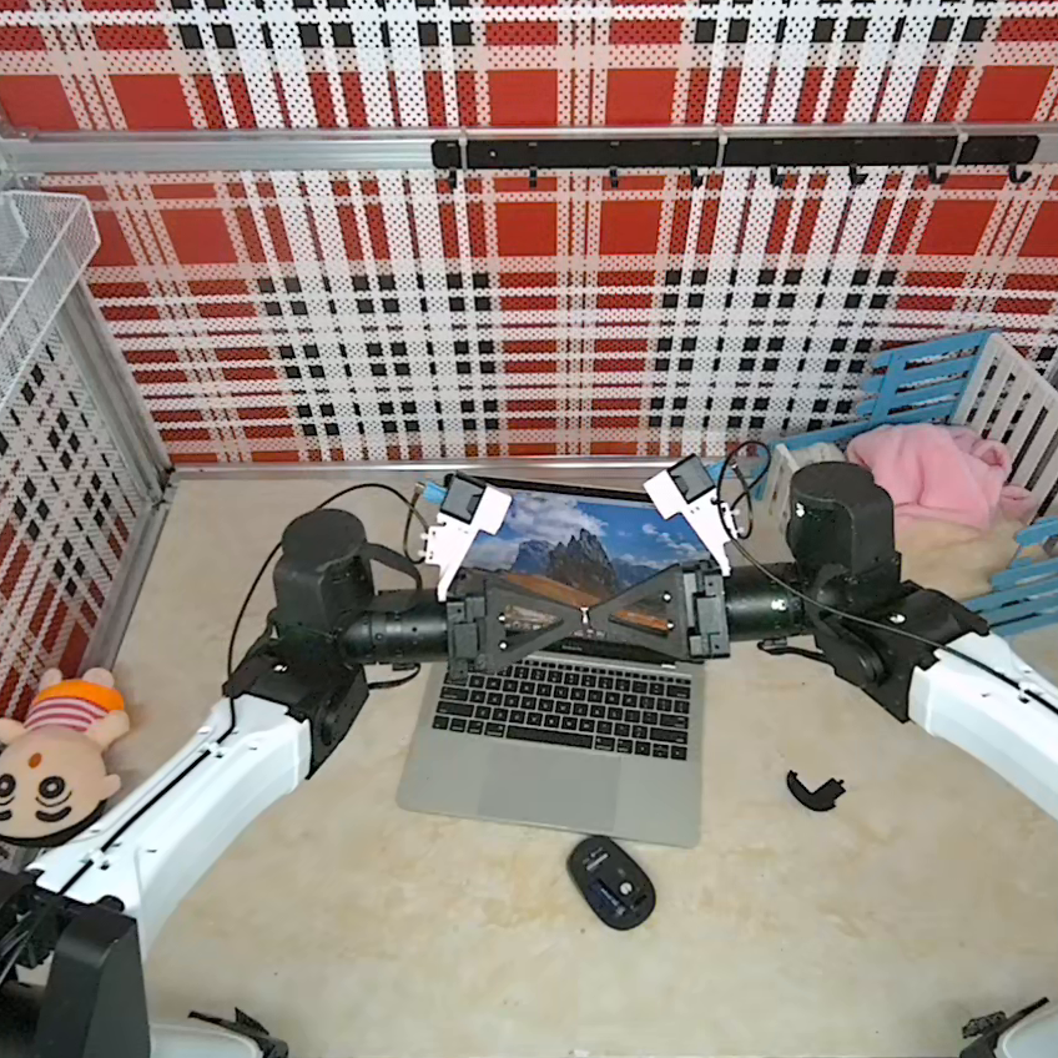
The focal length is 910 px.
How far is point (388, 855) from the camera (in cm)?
90.5
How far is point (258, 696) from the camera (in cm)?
59.9
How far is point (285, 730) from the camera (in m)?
0.580
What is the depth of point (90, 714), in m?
0.936
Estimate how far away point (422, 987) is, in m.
0.828
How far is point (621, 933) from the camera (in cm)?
84.1
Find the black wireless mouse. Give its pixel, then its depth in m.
(620, 893), 0.846 m
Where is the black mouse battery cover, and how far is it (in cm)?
(822, 797), 93.7 cm
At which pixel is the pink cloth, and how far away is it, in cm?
(950, 477), 102.1 cm
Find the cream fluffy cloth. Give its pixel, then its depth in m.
(952, 557), 1.031 m
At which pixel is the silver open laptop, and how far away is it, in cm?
(609, 742), 97.0 cm
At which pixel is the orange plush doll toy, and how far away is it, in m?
(50, 777), 0.867 m
